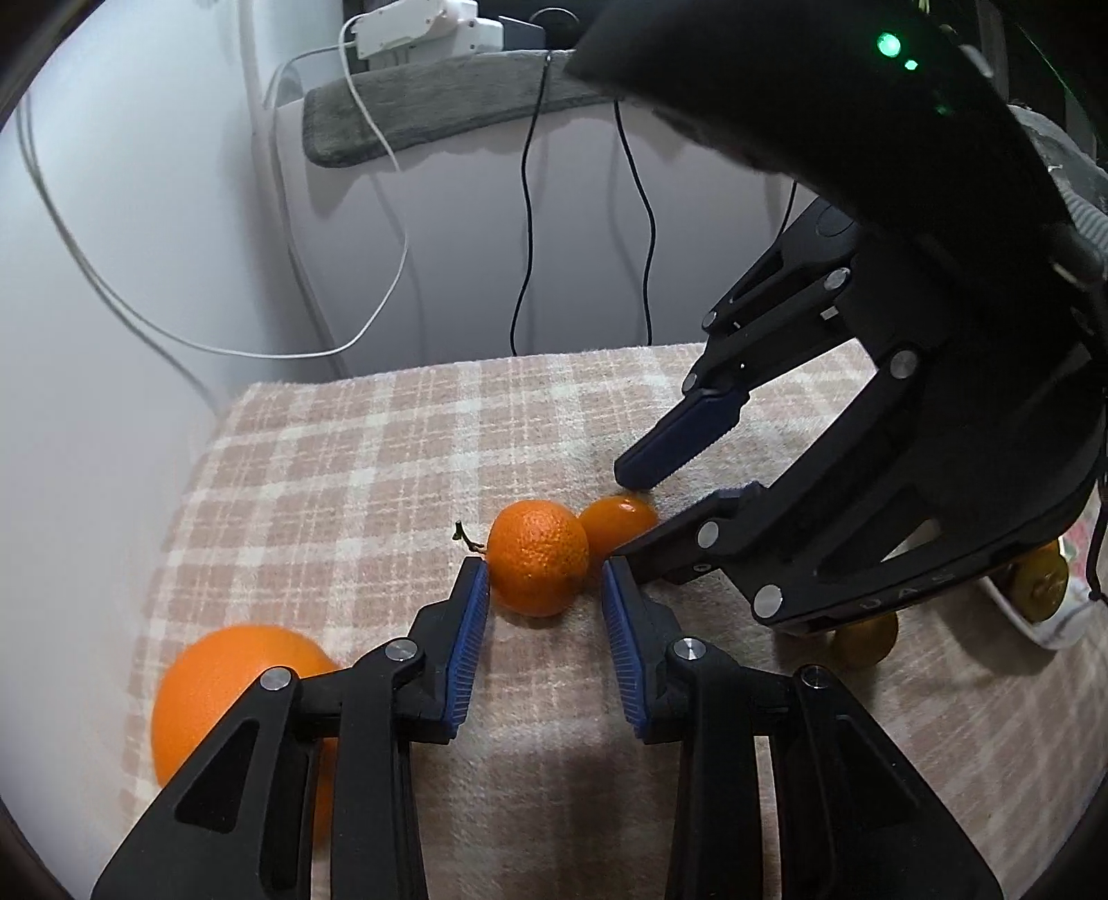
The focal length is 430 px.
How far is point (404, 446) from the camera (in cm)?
19.2
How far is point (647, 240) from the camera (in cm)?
36.3
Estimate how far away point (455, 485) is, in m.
0.174
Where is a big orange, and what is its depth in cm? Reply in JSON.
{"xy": [537, 551], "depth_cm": 11.9}
